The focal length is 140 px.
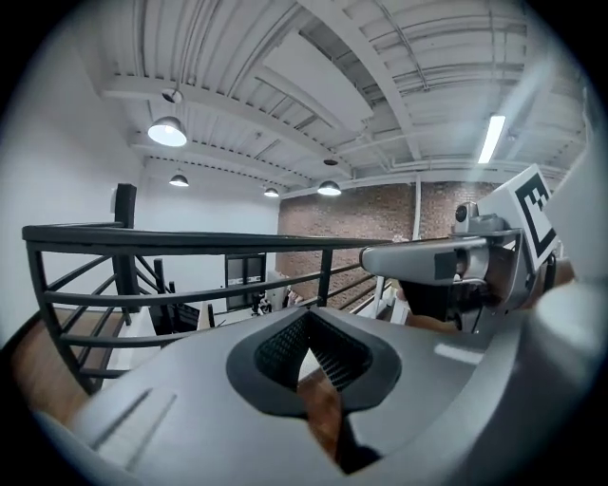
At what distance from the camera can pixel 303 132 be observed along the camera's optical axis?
2534 mm

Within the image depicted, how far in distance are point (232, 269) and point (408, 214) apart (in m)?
6.473

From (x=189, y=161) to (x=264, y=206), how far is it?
343.8 cm

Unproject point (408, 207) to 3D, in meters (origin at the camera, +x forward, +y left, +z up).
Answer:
(2.888, -2.452, 0.748)

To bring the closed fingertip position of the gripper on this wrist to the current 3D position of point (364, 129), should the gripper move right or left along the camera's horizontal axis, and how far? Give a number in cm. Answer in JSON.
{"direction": "right", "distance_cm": 97.3}

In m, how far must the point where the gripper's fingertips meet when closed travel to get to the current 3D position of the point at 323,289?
0.861

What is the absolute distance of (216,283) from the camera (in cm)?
510.3

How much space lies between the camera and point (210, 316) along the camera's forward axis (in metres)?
3.920

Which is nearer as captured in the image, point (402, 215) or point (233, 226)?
point (402, 215)

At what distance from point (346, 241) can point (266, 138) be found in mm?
3118

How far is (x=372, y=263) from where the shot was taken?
0.377 feet

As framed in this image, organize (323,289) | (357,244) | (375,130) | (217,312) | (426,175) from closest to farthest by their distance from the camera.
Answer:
(323,289)
(357,244)
(375,130)
(426,175)
(217,312)

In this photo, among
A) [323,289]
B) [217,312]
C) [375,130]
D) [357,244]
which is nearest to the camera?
[323,289]

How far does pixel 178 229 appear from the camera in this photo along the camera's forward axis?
3.963 meters

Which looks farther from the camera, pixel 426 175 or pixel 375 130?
pixel 426 175

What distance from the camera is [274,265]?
7108 mm

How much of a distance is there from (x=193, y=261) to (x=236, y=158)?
3867 millimetres

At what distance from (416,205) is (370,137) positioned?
177.9 cm

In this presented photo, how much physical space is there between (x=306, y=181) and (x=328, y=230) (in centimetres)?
207.9

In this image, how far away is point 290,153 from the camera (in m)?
3.437

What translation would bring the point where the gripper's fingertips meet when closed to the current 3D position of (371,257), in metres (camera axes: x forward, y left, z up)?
(0.006, -0.050, 0.037)

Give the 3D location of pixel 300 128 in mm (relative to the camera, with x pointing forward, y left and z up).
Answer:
(2408, 71, 2180)

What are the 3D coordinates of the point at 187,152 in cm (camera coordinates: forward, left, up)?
(260.1, 285.0, 212.9)

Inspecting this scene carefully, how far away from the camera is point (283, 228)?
6.594 meters

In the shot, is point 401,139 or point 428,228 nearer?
point 401,139

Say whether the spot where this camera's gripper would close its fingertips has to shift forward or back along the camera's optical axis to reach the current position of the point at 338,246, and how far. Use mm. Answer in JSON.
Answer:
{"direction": "forward", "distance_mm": 840}

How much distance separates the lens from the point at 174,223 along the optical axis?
12.661 feet
